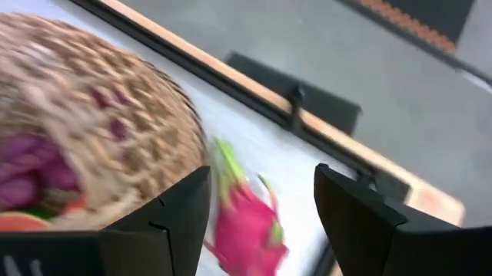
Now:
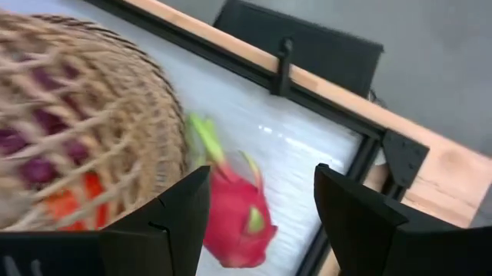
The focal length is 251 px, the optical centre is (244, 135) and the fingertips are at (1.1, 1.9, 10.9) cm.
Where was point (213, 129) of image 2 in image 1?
[234, 155]
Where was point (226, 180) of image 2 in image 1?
[247, 200]
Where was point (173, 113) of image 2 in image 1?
[196, 137]
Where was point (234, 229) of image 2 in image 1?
[253, 244]
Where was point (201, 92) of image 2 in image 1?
[224, 123]
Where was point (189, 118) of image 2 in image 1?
[213, 143]
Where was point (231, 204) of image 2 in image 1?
[252, 221]
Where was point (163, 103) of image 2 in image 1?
[187, 128]
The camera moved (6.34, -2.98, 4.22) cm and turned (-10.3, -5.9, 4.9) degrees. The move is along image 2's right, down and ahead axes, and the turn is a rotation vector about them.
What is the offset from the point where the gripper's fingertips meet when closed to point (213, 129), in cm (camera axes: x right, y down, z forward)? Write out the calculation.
In image 1: (234, 155)
Lens distortion: small
Corrected for the turn = (234, 155) rotated by (10.3, 5.9, -4.9) degrees = (260, 109)
Shift in x = 260 - 213 = 47 px
Pixels from centre = 260 - 244 = 16 px
Depth = (focal length * move right - pixels from centre * move ahead) / shift = (251 * 6.34 - 16 * 4.22) / 47 = (1591.34 - 67.52) / 47 = 1523.82 / 47 = 32.4 cm
Right of the camera = (x - centre x) * depth / focal length = (213 - 244) * 32.4 / 251 = -4.0 cm
Down from the camera = (y - centre y) * depth / focal length = (129 - 135) * 32.4 / 251 = -0.8 cm
From the fingertips = (right, down, depth) - fingertips = (-4.0, -0.8, 32.4) - (1.1, 1.9, 10.9) = (-5.1, -2.7, 21.5) cm
Would the fingertips close on that exact spot? no
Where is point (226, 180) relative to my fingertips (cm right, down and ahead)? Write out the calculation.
In image 1: (247, 200)
Lens distortion: small
Corrected for the turn = (247, 200) rotated by (10.3, 5.9, -4.9) degrees = (276, 152)
Shift in x = 276 - 226 = 50 px
Pixels from centre = 276 - 244 = 32 px
Depth = (focal length * move right - pixels from centre * move ahead) / shift = (251 * 6.34 - 32 * 4.22) / 50 = (1591.34 - 135.04) / 50 = 1456.3 / 50 = 29.1 cm
Right of the camera = (x - centre x) * depth / focal length = (226 - 244) * 29.1 / 251 = -2.1 cm
Down from the camera = (y - centre y) * depth / focal length = (180 - 135) * 29.1 / 251 = 5.2 cm
From the fingertips = (right, down, depth) - fingertips = (-2.1, 5.2, 29.1) - (1.1, 1.9, 10.9) = (-3.2, 3.3, 18.2) cm
Would the fingertips close on that exact spot? no
